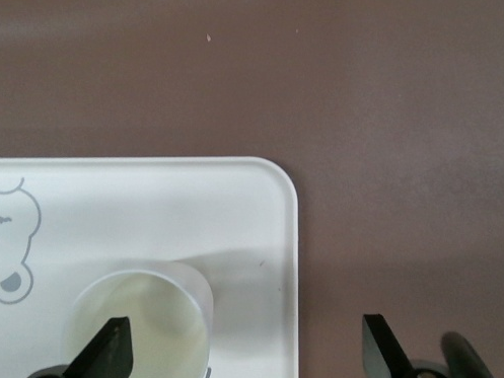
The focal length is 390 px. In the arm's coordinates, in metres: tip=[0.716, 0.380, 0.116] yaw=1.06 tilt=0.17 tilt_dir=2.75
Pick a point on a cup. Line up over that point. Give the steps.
Cup: at (164, 298)
Spot straight below the gripper: (258, 271)
Offset right in the picture ~ -0.067 m
Offset up in the picture ~ -0.018 m
Picture right, in the arm's axes = (cos(yaw), sin(yaw)) = (cos(1.06), sin(1.06)) = (0.489, 0.872)
Picture up, in the arm's axes = (-sin(yaw), cos(yaw)) = (-0.872, 0.489)
Move = offset right * picture right + offset up * picture up = -0.067 * (0.489, 0.872) + (-0.018) * (-0.872, 0.489) = (-0.017, -0.067) m
New position = tip + move = (0.716, 0.380) + (-0.017, -0.067) = (0.699, 0.313) m
Distance to move = sqrt((-0.017)**2 + (-0.067)**2) = 0.069 m
Lined up to begin with (within 0.02 m)? 0.069 >= 0.02, so no
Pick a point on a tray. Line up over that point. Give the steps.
Tray: at (39, 227)
Spot straight below the gripper: (258, 271)
Offset right in the picture ~ -0.157 m
Offset up in the picture ~ 0.033 m
Picture right, in the arm's axes = (cos(yaw), sin(yaw)) = (cos(1.06), sin(1.06)) = (0.489, 0.872)
Picture up, in the arm's axes = (-sin(yaw), cos(yaw)) = (-0.872, 0.489)
Move = offset right * picture right + offset up * picture up = -0.157 * (0.489, 0.872) + 0.033 * (-0.872, 0.489) = (-0.106, -0.121) m
New position = tip + move = (0.716, 0.380) + (-0.106, -0.121) = (0.610, 0.259) m
Distance to move = sqrt((-0.106)**2 + (-0.121)**2) = 0.161 m
Lined up to begin with (within 0.02 m)? 0.161 >= 0.02, so no
